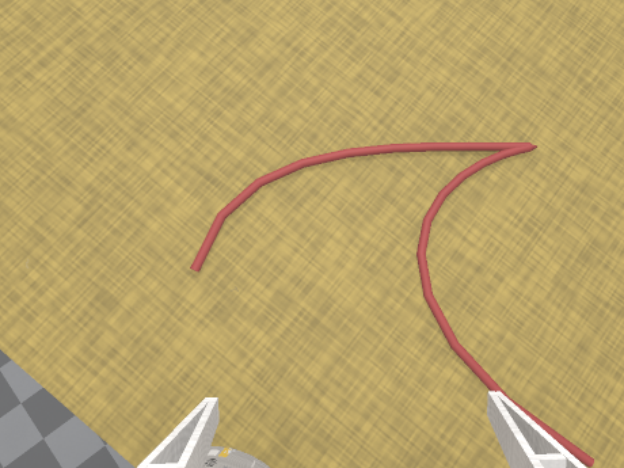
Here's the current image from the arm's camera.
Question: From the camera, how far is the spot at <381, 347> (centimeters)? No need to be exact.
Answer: About 22 centimeters.

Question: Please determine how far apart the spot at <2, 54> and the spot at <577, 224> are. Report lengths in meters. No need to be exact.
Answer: About 0.27 meters.

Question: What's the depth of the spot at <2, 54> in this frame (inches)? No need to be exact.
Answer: About 10 inches.

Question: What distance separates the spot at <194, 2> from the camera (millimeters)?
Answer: About 253 millimeters.

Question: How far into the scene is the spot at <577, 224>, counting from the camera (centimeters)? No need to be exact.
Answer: About 23 centimeters.

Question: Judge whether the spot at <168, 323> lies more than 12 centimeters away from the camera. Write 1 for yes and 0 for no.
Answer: 1

